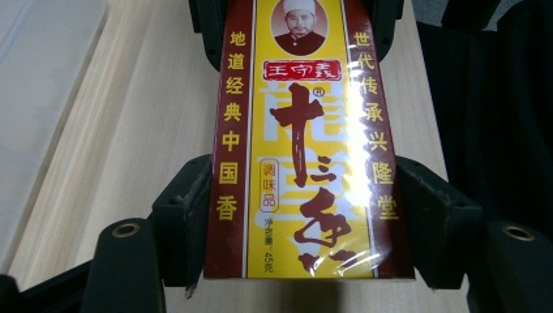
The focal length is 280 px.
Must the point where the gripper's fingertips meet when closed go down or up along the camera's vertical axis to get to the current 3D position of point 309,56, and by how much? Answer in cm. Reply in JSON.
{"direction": "up", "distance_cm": 4.2}

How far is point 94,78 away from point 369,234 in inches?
7.41

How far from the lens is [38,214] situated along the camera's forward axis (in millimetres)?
145

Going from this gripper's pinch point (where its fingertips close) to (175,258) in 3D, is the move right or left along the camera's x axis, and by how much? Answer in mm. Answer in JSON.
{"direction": "left", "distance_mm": 34}

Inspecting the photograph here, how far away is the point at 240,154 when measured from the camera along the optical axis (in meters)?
0.09

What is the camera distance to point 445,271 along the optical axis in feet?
0.22

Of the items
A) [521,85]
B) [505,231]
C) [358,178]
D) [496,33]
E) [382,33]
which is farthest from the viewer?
[496,33]

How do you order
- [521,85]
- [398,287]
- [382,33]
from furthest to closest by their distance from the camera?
[521,85]
[398,287]
[382,33]

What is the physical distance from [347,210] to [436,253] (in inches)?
0.92

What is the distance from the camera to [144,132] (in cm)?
16.3

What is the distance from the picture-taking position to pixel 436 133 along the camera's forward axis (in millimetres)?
160

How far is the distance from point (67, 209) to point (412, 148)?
0.19m

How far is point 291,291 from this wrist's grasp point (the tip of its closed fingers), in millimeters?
57

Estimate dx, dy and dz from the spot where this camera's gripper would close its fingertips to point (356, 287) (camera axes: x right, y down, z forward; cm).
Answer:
(2.7, 5.3, 1.7)

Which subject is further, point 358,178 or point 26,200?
point 26,200

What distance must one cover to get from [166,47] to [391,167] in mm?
169

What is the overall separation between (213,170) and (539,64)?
10.63 inches

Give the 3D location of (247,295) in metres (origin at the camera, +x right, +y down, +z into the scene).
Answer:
(-0.014, 0.064, 0.129)

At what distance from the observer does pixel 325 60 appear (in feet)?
0.32

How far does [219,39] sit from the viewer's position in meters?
0.11

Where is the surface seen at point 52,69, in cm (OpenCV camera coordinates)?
(-12.0, -4.7, 15.0)

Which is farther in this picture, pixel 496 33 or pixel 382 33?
pixel 496 33

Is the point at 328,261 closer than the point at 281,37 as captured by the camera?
Yes

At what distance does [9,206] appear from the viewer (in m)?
0.13

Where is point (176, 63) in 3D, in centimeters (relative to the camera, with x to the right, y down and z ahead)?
(-6.5, -6.1, 18.3)

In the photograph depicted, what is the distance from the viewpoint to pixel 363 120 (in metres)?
0.09

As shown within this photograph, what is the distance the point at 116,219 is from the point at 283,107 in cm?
11.0
